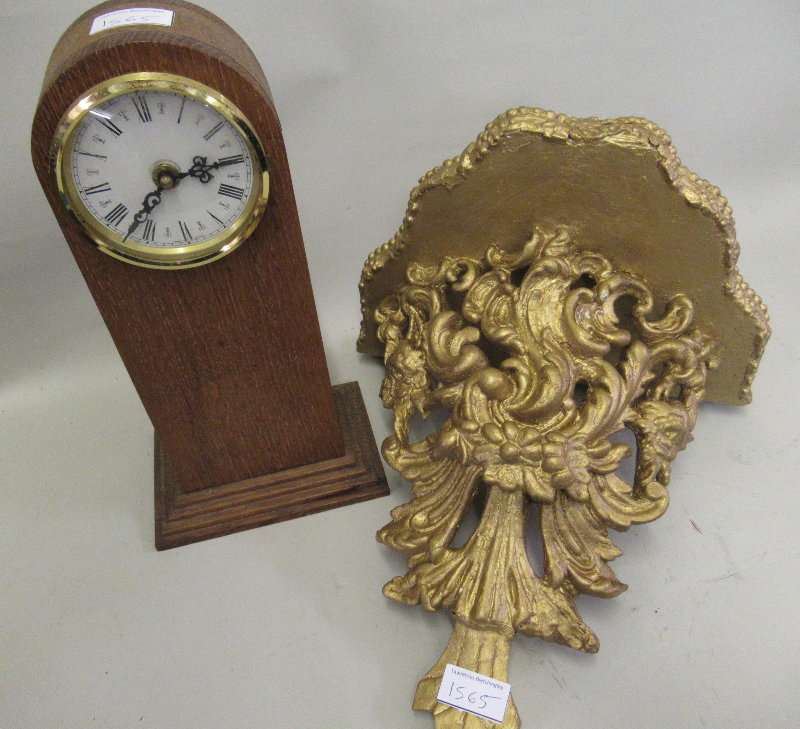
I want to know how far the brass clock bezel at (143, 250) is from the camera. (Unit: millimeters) 517
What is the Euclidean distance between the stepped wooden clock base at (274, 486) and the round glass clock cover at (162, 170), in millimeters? 226
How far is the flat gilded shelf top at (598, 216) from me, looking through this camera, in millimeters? 589
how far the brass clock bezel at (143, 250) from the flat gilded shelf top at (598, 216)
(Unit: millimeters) 252
